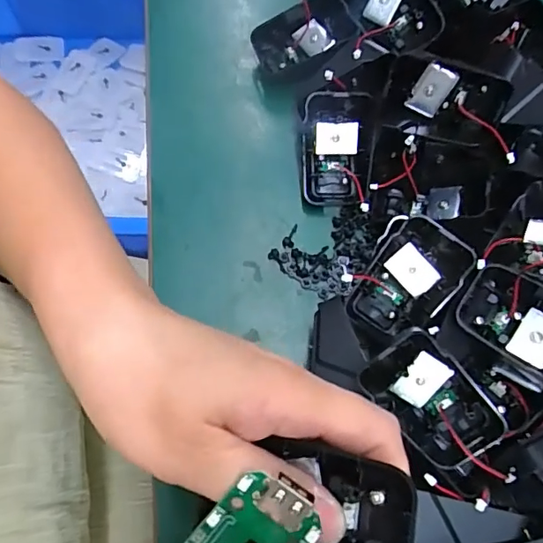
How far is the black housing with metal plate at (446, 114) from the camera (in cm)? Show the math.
Edge pixels: (390, 81), (503, 113)
True size ≈ 7.0 cm
Size in pixels = √((503 − 390)² + (113 − 81)²) = 117 px
Focal length ≈ 500 px
Depth = focal length × true size ÷ size in pixels = 500 × 7.0 ÷ 117 = 29.9 cm
